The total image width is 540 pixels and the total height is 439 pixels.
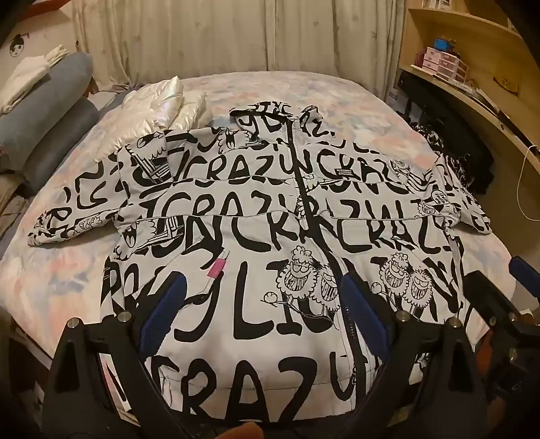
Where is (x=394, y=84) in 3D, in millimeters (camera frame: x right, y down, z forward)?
(1038, -1063, 1199)

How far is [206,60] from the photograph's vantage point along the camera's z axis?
3.884 feet

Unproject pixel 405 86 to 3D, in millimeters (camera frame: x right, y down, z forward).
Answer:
(1044, -973, 1074)

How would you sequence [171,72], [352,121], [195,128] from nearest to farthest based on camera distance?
1. [195,128]
2. [352,121]
3. [171,72]

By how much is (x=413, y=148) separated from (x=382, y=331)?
79.2cm

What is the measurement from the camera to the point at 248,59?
1206 mm

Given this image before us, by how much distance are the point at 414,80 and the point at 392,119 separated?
74.7 cm

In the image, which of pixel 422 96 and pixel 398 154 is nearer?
pixel 398 154

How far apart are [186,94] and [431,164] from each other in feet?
2.773

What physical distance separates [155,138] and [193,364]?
0.443 m

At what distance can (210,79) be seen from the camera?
109.7 centimetres

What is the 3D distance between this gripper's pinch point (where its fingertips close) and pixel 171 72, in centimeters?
173.5

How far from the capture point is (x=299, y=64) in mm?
1246

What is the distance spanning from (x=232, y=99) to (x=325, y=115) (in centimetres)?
41.0

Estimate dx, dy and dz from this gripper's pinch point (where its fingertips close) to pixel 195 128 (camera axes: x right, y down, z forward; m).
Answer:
(-0.192, -0.271, 0.372)

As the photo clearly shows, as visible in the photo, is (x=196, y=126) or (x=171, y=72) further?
(x=171, y=72)

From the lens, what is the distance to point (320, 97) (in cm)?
85.3

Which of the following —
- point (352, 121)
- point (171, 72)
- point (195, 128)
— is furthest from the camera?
point (171, 72)

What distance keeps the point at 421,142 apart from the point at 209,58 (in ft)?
4.808

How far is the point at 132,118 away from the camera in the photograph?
0.467m

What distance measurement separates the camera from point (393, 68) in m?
1.098

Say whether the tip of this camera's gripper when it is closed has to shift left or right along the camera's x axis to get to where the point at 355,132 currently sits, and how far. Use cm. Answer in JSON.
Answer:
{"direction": "right", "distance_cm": 31.3}

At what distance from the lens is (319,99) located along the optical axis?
83.6cm

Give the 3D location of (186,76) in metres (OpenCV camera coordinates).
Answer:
(-0.613, -1.071, 1.250)

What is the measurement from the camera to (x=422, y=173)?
1.623ft
